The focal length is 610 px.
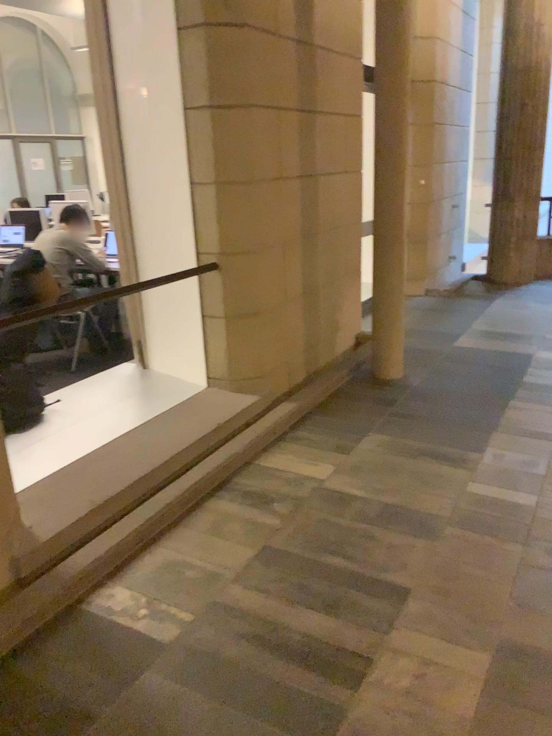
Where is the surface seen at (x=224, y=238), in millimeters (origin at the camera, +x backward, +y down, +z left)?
(-3486, -693, 289)

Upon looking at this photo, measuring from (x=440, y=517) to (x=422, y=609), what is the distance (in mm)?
590

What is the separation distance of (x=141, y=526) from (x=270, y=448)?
3.19 ft

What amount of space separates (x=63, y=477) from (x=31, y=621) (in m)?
0.86

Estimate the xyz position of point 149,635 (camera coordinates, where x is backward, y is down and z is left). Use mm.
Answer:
(-1976, 893, 406)

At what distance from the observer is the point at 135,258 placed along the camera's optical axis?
4.10 metres

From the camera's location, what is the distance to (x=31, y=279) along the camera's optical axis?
14.6 ft

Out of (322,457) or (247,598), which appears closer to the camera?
(247,598)

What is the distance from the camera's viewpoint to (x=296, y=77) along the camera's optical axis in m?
3.74

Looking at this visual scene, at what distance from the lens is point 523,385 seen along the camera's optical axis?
3.98m

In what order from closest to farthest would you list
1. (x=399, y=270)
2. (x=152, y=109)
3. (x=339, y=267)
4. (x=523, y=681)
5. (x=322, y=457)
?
(x=523, y=681) → (x=322, y=457) → (x=152, y=109) → (x=399, y=270) → (x=339, y=267)

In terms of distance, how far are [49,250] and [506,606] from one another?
3974 millimetres

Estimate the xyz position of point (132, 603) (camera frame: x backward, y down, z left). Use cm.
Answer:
(-212, 85, 50)

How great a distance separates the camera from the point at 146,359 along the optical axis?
4234 millimetres

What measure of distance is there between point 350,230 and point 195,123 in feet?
5.20

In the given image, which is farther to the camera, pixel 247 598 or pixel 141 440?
pixel 141 440

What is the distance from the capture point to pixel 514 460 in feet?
9.89

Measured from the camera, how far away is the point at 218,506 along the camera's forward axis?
273 centimetres

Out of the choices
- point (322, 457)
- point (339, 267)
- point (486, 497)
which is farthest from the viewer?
point (339, 267)

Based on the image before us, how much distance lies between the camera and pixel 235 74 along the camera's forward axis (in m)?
3.29

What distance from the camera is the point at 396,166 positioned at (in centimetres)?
394

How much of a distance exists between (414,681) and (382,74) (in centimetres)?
336

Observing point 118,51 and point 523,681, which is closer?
point 523,681
